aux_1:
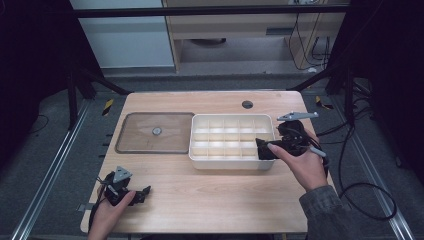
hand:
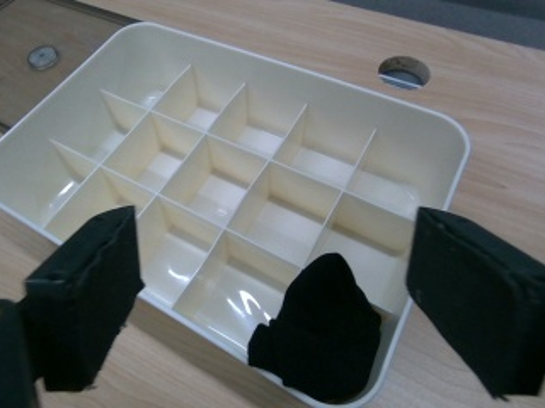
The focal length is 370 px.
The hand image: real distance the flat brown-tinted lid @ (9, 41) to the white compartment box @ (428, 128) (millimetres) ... 488
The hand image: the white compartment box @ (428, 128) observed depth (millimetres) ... 264
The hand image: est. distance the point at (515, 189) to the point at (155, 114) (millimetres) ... 296
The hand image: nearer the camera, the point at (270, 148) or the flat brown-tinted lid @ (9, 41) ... point at (270, 148)
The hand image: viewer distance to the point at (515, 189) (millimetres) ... 311
